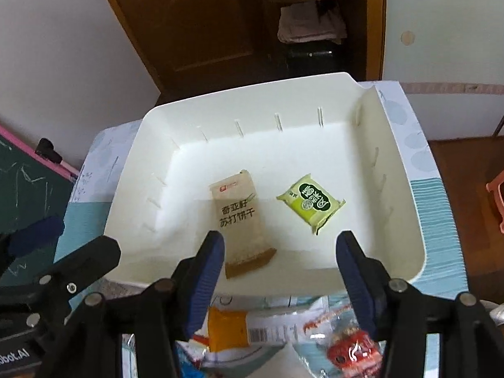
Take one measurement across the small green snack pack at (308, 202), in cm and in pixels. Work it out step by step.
Physical size ≈ 4.2 cm
Endpoints: (297, 215), (322, 188)
Apparent size = √((322 - 297)² + (215 - 188)²) = 37 px
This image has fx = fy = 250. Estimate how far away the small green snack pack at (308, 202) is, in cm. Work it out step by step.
Depth = focal length · physical size / apparent size = 250 · 4.2 / 37 = 28.4 cm
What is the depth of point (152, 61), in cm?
141.2
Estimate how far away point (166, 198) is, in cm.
34.6
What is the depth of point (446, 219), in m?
0.253
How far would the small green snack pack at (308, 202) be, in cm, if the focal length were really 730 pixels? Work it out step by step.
Depth = focal length · physical size / apparent size = 730 · 4.2 / 37 = 82.9 cm
